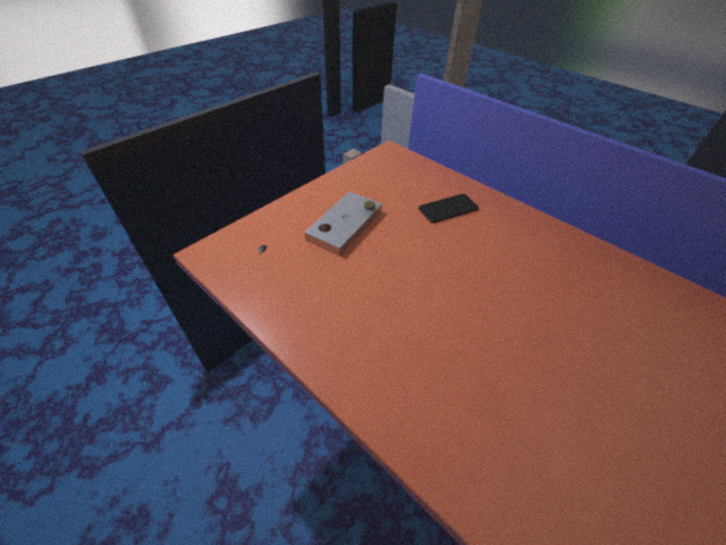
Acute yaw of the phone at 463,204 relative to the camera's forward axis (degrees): 64°
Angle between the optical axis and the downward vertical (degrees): 43°
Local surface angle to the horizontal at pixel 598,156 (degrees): 90°
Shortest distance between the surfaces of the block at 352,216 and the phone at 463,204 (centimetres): 9.3 cm
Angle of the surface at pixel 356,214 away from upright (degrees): 90°
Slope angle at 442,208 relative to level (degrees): 0°
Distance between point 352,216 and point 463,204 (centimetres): 28.7 cm
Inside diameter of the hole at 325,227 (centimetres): 3.0 cm
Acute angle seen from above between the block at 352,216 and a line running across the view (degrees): 59°
